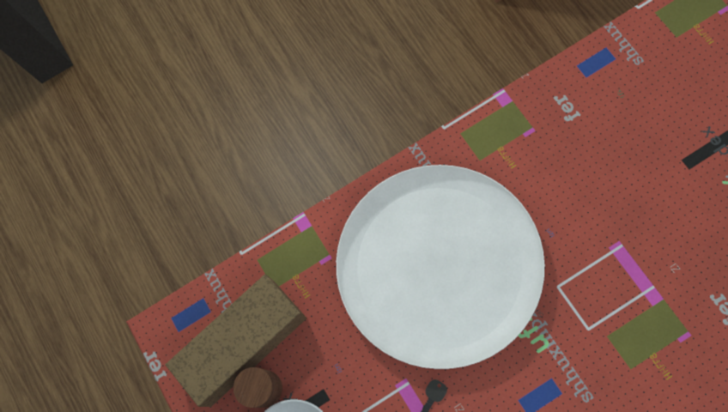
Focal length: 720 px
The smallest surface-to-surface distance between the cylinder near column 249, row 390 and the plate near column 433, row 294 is 10.5 centimetres.
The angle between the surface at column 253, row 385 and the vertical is 90 deg.
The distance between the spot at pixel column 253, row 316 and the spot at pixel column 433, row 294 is 20.3 centimetres.
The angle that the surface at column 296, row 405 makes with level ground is 53 deg.
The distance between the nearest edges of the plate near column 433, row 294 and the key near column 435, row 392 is 1.9 centimetres.
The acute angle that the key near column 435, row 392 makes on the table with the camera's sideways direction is 57 deg.
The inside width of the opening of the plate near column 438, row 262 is 23.1 centimetres.
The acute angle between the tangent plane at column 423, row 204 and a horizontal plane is 0 deg.
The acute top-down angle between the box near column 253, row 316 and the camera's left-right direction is 42 deg.
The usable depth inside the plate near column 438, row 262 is 2.0 centimetres.
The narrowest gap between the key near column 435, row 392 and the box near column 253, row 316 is 15.6 centimetres.
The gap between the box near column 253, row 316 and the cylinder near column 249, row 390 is 0.5 centimetres.
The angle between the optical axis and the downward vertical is 17 deg.
